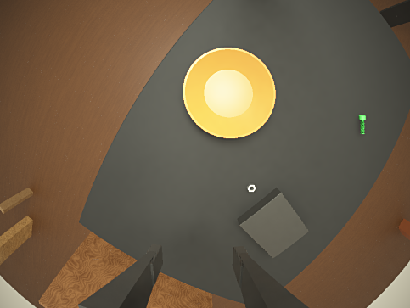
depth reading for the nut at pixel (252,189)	32.4 cm
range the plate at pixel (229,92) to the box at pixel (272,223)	24.1 cm
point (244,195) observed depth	33.1 cm
